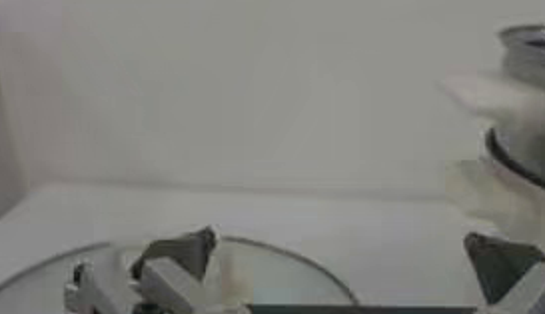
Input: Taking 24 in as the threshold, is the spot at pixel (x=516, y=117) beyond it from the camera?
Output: no
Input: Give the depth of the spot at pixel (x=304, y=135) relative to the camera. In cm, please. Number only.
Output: 71.7
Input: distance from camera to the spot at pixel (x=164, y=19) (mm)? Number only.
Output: 691
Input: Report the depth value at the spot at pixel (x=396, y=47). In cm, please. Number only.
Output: 68.2
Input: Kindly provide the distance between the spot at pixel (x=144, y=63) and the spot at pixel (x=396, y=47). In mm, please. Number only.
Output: 269
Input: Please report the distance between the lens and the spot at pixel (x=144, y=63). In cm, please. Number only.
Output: 70.7
